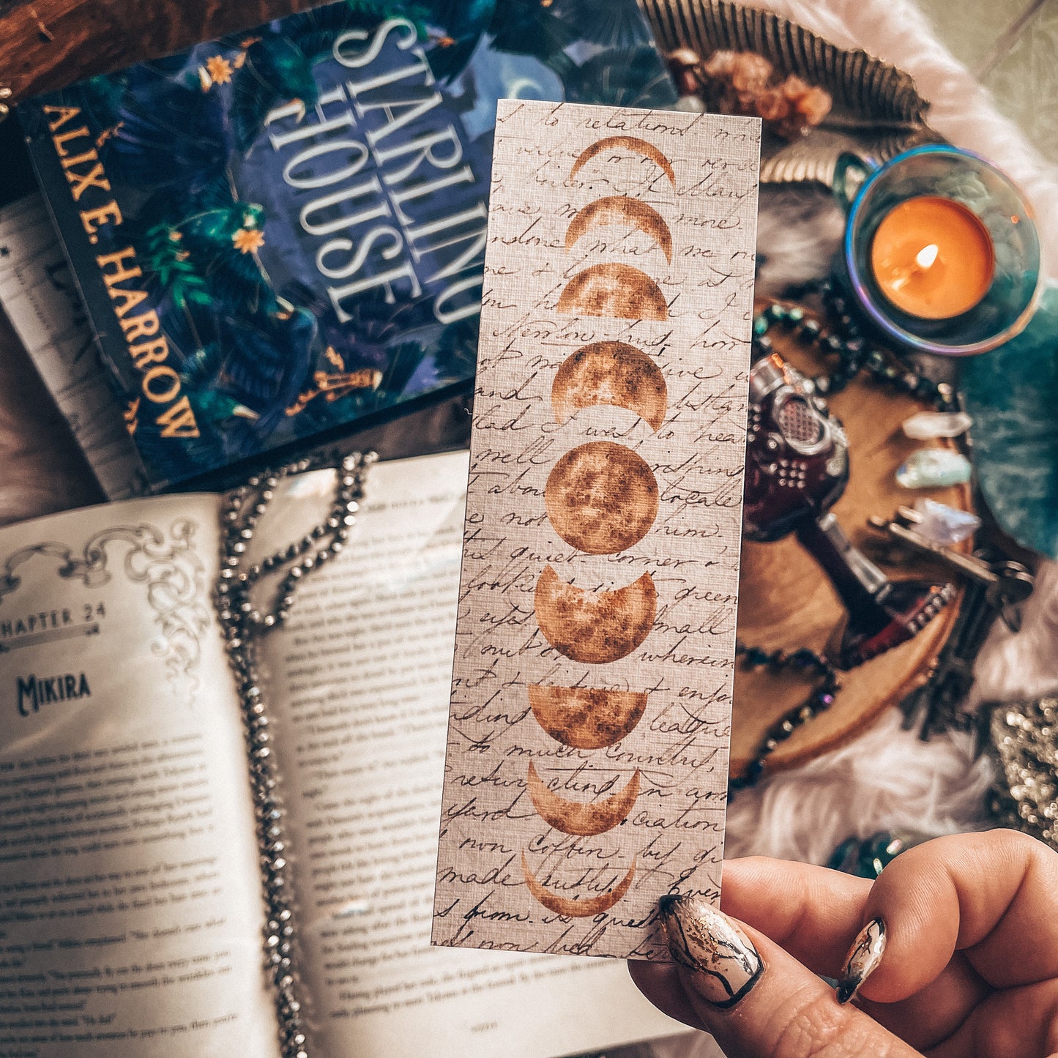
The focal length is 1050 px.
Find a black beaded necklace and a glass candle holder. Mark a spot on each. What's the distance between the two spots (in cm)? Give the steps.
Black beaded necklace: pixel (826, 385), depth: about 31.9 cm
Glass candle holder: pixel (939, 249), depth: about 32.0 cm
Gap in the image plane: about 5.5 cm
Depth gap = 32.0 - 31.9 = 0.1 cm
Straight-line distance = sqrt(gap in the image plane^2 + depth gap^2) = sqrt(5.5^2 + 0.1^2) = 5.5 cm
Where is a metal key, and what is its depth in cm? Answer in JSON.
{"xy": [976, 568], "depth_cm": 31.4}
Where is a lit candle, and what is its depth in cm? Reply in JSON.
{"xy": [932, 257], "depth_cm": 31.3}
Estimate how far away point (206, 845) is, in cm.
30.4
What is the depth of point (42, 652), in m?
0.31
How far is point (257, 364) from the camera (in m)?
0.31
